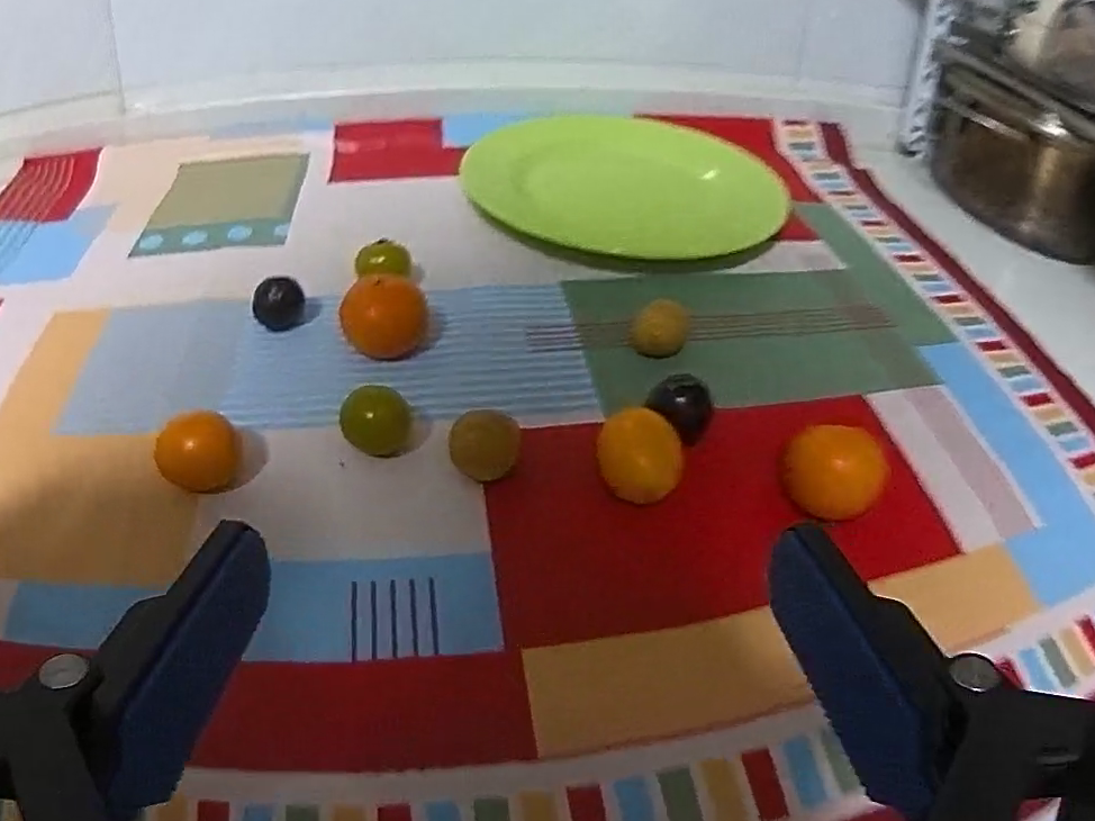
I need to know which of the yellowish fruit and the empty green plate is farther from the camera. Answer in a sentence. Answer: The empty green plate is the farther one.
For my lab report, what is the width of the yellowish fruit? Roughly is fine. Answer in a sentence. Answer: I'd say 27 mm.
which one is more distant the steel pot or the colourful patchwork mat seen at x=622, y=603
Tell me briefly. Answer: Farther: the steel pot
